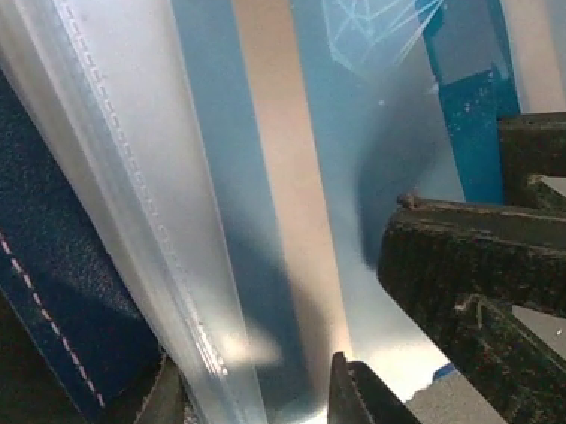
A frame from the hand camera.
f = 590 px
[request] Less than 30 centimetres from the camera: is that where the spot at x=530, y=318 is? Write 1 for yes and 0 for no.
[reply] 1
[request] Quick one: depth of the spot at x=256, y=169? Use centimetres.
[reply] 9 centimetres
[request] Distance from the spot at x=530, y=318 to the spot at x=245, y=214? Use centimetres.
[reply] 9 centimetres
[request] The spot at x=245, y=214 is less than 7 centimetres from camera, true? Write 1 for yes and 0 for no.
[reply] 0
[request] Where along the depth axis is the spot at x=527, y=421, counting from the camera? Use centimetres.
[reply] 9 centimetres
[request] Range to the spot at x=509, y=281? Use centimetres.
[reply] 8 centimetres
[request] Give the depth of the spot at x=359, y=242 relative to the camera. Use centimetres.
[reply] 10 centimetres
